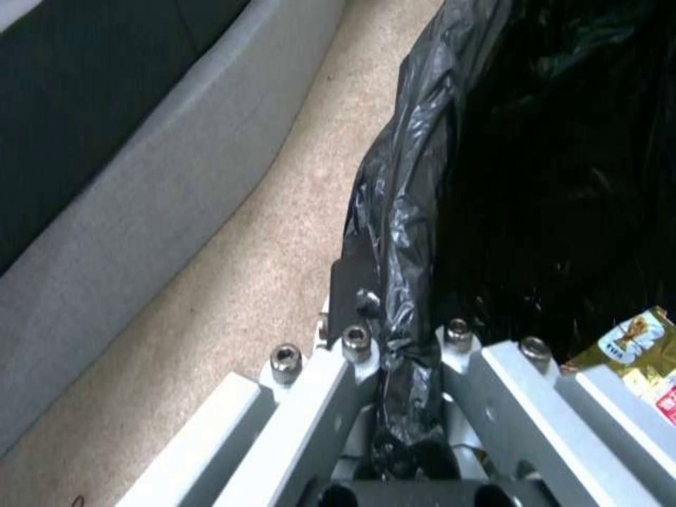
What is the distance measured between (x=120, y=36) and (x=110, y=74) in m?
0.036

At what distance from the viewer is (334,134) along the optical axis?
66.0 centimetres

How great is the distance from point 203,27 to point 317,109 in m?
0.263

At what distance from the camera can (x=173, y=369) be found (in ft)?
1.576

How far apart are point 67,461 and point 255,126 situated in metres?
0.451

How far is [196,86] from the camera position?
481 mm

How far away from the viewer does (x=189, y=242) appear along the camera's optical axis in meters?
0.560

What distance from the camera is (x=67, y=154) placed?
38.3cm

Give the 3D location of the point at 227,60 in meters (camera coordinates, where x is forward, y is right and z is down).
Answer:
(0.508, -0.165, -0.217)

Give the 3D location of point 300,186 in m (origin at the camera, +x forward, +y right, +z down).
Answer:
(0.609, -0.068, -0.090)

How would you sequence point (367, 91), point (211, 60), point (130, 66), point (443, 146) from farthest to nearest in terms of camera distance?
point (367, 91) > point (211, 60) > point (130, 66) > point (443, 146)

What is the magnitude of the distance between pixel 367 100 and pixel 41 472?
68.2cm

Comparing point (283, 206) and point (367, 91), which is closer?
point (283, 206)

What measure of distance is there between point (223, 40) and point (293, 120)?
195 mm

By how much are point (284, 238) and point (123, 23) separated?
0.295m

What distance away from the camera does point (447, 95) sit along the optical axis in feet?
0.375

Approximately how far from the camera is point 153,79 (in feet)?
1.475

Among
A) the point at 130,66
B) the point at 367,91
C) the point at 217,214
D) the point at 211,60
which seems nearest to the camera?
the point at 130,66

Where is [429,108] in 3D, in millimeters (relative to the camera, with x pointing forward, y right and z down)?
(114, 30, -37)

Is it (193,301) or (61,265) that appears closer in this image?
(61,265)

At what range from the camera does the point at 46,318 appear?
0.438 meters

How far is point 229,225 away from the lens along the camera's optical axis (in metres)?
0.597

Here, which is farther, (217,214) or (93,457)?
(217,214)
